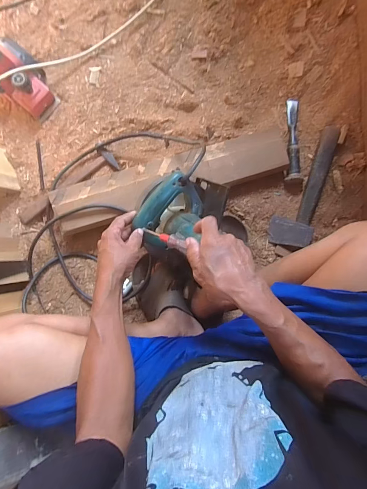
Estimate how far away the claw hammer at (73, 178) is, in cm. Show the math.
Opposite edges: (19, 217), (114, 158)
Physical size across the view ~ 28.8 cm
Apparent size = sqrt((114 - 19)**2 + (217 - 158)**2) = 112 px
Focal length ~ 290 px
Depth = focal length * physical size / apparent size = 290 * 28.8 / 112 = 74.6 cm
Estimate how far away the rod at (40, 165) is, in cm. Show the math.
Opposite edges: (37, 139), (42, 191)
Physical size across the view ~ 13.5 cm
Apparent size = sqrt((42 - 37)**2 + (191 - 139)**2) = 52 px
Depth = focal length * physical size / apparent size = 290 * 13.5 / 52 = 75.3 cm
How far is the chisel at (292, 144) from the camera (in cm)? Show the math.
Opposite edges: (292, 99), (293, 179)
Physical size across the view ~ 21.7 cm
Apparent size = sqrt((293 - 292)**2 + (179 - 99)**2) = 80 px
Depth = focal length * physical size / apparent size = 290 * 21.7 / 80 = 78.7 cm
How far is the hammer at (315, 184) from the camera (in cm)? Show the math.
Opposite edges: (326, 126), (294, 249)
Physical size across the view ~ 33.8 cm
Apparent size = sqrt((326 - 294)**2 + (249 - 126)**2) = 127 px
Depth = focal length * physical size / apparent size = 290 * 33.8 / 127 = 77.2 cm
